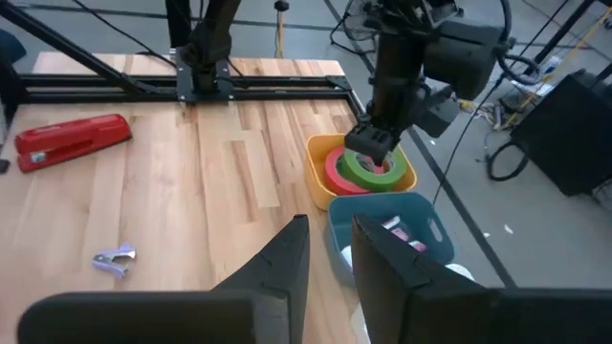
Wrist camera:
the red stapler @ (50, 144) how wide
[centimetres] Just the number.
6.0
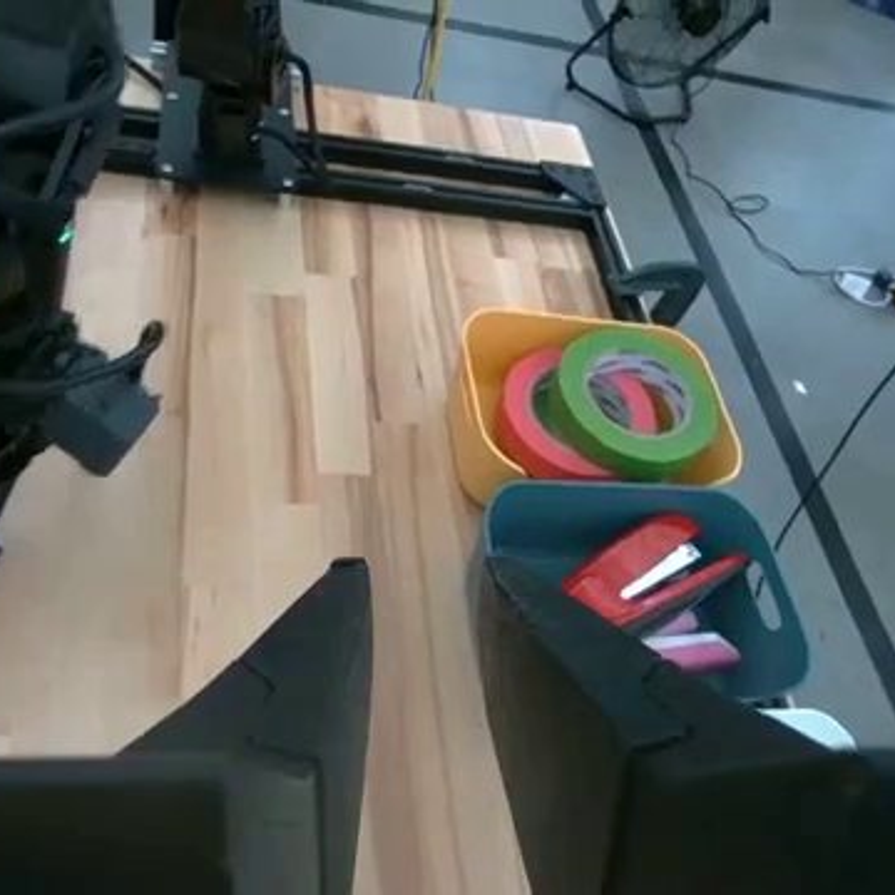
the green tape roll @ (647, 458) how wide
[centimetres] Just the number.
11.9
